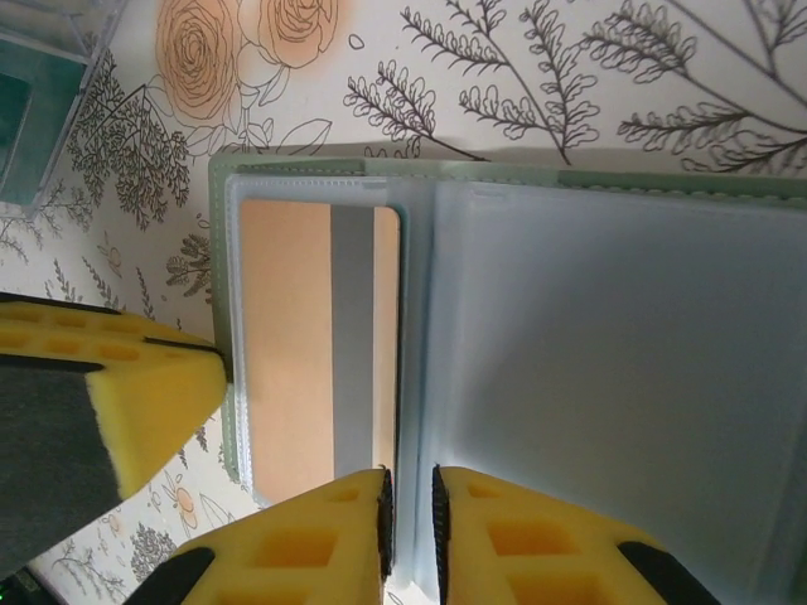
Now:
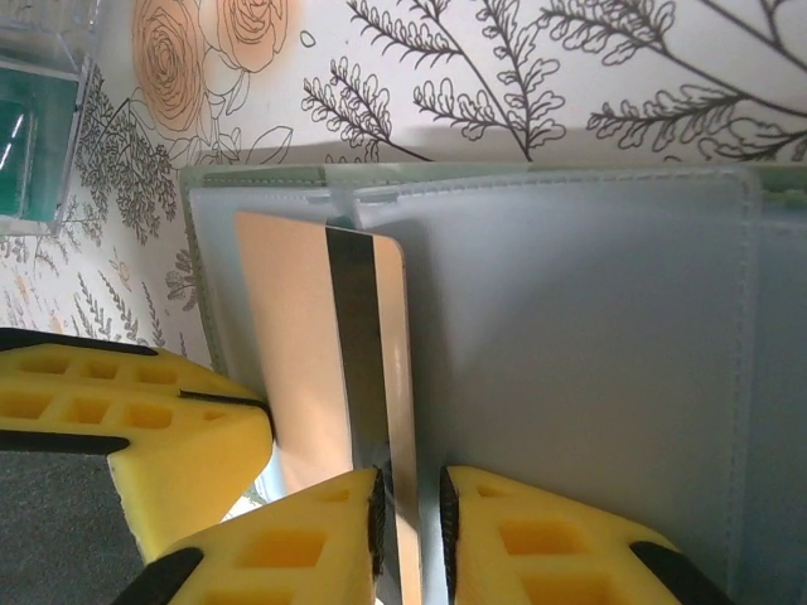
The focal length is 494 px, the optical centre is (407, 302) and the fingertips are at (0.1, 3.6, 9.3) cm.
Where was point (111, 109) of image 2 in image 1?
[121, 94]
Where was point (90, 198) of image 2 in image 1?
[81, 182]
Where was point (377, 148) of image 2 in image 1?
[419, 142]
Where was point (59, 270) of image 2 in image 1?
[30, 257]
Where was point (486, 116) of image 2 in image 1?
[527, 119]
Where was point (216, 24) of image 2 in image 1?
[257, 21]
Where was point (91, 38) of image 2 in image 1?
[107, 23]
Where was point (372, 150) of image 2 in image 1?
[414, 145]
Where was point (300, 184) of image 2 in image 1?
[339, 174]
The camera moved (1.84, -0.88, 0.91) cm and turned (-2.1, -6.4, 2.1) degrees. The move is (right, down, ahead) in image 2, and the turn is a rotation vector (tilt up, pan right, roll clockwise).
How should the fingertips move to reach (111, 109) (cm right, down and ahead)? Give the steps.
Same point in image 1: (121, 94)
Lens distortion: small
Without the rotation = (121, 94) rotated by (2.1, 6.4, -2.1) degrees = (180, 94)
Shift in x = 180 − 111 = 69 px
Pixels from centre = 180 − 407 = -227 px
Depth = (focal length × move right − pixels from centre × move ahead) / shift = (494 × 1.84 − (-227) × 0.91) / 69 = (908.96 − (-206.57)) / 69 = 1115.53 / 69 = 16.2 cm
Right of the camera = (x − centre x) × depth / focal length = (111 − 407) × 16.2 / 494 = -9.7 cm
Down from the camera = (y − centre y) × depth / focal length = (109 − 302) × 16.2 / 494 = -6.3 cm
From the fingertips = (right, down, depth) − fingertips = (-9.7, -6.3, 16.2) − (0.1, 3.6, 9.3) = (-9.8, -9.9, 6.9) cm
Is that point where the fingertips would close? no
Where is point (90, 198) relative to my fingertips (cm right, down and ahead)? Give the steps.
Same point in image 1: (81, 182)
Lens distortion: small
Without the rotation = (81, 182) rotated by (2.1, 6.4, -2.1) degrees = (148, 181)
Shift in x = 148 − 90 = 58 px
Pixels from centre = 148 − 407 = -259 px
Depth = (focal length × move right − pixels from centre × move ahead) / shift = (494 × 1.84 − (-259) × 0.91) / 58 = (908.96 − (-235.69)) / 58 = 1144.65 / 58 = 19.7 cm
Right of the camera ≈ -12.8 cm
Down from the camera ≈ -4.2 cm
From the fingertips = (right, down, depth) − fingertips = (-12.8, -4.2, 19.7) − (0.1, 3.6, 9.3) = (-12.9, -7.8, 10.4) cm
Is that point where the fingertips would close? no
